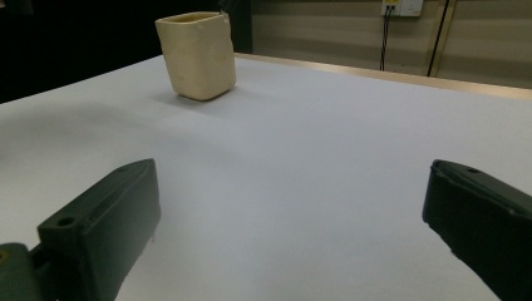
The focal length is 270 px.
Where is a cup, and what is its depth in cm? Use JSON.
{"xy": [195, 33], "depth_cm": 34.2}
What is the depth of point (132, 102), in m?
0.421
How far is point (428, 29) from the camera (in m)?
1.238
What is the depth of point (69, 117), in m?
0.391
